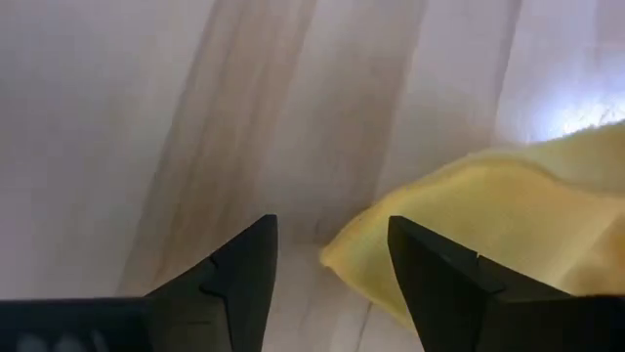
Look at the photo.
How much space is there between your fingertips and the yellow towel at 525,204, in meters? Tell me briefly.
Around 0.072 meters to the yellow towel at 525,204.
